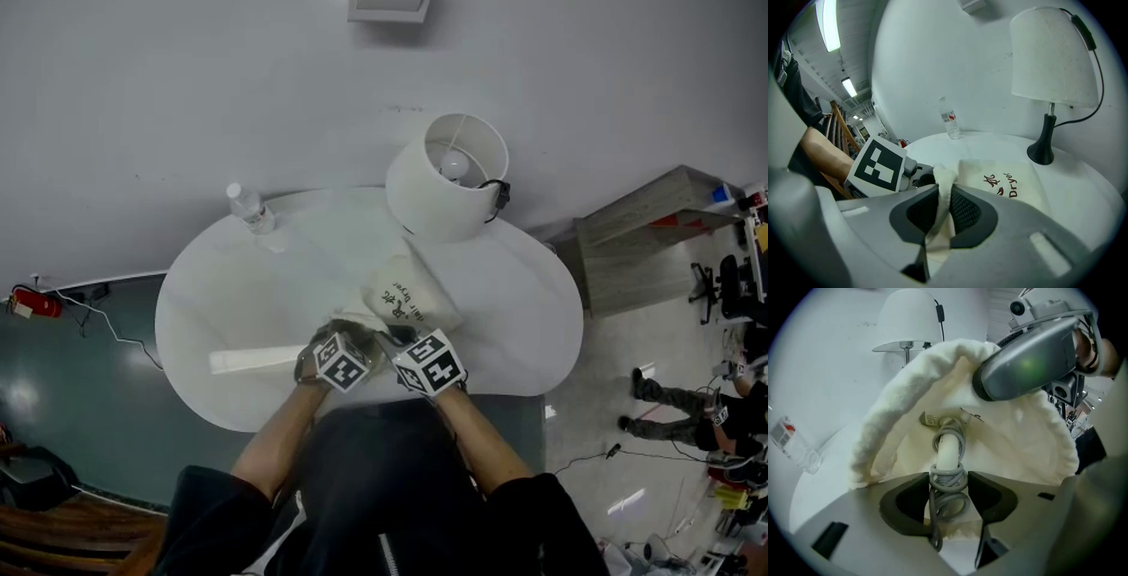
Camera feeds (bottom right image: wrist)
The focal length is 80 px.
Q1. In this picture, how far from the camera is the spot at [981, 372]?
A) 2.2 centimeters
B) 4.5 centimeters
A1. B

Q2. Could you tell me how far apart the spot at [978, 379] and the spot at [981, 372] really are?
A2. 0.5 centimeters

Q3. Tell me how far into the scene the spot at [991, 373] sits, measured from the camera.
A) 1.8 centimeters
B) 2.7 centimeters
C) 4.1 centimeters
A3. C

